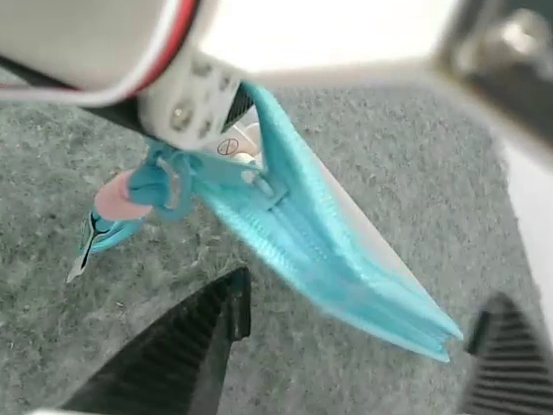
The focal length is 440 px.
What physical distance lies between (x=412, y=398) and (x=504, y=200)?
21.8cm

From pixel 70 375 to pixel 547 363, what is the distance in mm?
223

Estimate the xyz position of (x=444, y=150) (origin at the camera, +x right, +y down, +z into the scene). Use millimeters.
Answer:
(154, -52, 404)

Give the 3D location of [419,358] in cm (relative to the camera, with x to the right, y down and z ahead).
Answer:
(11.3, 11.9, 34.9)

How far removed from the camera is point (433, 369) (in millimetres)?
355

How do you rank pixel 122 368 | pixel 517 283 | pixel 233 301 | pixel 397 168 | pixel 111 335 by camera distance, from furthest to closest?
pixel 517 283 → pixel 397 168 → pixel 111 335 → pixel 233 301 → pixel 122 368

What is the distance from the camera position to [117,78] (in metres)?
0.073

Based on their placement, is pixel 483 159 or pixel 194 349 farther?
pixel 483 159

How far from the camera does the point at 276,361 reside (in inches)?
11.41

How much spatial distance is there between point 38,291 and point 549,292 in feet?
1.449

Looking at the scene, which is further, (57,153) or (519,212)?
(519,212)

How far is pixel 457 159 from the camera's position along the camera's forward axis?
1.348 ft

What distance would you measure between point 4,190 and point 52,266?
0.150ft

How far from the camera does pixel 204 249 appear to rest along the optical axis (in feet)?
0.914

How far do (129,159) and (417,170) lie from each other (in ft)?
0.783

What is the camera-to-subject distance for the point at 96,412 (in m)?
0.077

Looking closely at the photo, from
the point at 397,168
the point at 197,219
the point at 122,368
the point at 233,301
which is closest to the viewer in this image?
the point at 122,368

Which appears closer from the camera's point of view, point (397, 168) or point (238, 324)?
point (238, 324)

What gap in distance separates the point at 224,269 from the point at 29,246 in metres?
0.108

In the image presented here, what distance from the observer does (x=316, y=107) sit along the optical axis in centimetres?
34.0

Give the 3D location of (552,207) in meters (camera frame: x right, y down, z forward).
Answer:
(0.264, 0.000, 0.419)

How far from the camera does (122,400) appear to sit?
80mm

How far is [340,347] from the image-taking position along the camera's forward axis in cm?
31.5
